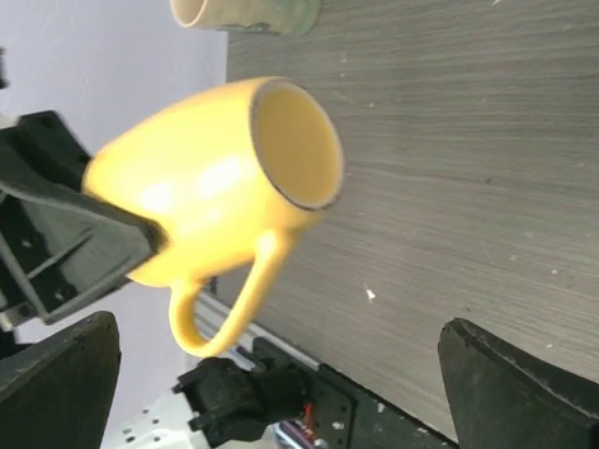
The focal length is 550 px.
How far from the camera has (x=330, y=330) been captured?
2.009ft

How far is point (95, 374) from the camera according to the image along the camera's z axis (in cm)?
12.7

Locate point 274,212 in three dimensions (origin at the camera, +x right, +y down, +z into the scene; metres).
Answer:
(-0.009, -0.004, 0.205)

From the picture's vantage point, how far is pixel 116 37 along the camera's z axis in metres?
0.75

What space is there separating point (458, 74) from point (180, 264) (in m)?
0.33

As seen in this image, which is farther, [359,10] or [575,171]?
[359,10]

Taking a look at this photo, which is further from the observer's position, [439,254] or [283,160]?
[439,254]

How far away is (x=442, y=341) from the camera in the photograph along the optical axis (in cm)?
14.6

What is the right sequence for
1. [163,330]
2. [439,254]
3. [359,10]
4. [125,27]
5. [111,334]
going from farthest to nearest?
1. [163,330]
2. [125,27]
3. [359,10]
4. [439,254]
5. [111,334]

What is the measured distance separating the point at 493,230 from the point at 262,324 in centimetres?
37.4

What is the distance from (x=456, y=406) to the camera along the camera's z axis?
132 millimetres

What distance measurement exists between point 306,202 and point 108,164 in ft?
0.30

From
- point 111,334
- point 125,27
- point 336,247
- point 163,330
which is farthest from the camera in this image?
point 163,330

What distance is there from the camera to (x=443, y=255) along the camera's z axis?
0.48 metres

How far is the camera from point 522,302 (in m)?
0.42

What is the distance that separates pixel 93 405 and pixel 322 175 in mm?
125

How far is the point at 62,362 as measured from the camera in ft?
0.36

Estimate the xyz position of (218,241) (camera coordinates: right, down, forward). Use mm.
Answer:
(-32, 7, 219)

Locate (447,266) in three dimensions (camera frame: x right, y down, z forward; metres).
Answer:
(0.129, 0.038, 0.481)

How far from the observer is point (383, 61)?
53.4 centimetres

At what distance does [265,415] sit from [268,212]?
44.0cm

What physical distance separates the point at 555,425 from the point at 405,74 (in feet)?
1.52

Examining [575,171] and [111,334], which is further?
[575,171]
